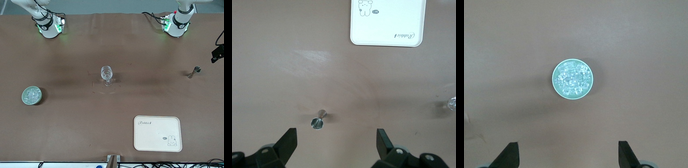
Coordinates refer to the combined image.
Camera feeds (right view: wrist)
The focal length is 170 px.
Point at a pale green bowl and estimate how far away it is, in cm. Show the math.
Position in the image: (555, 78)
Endpoints: (552, 79), (593, 79)
Span in pixels = 593 − 552 = 41 px
Real span ≈ 13.7 cm
Distance from the camera = focal length × real span ÷ span in pixels = 170 × 13.7 ÷ 41 = 56.8 cm
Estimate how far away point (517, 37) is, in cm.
58.4
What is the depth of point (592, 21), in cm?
57.5
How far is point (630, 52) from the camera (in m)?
0.59
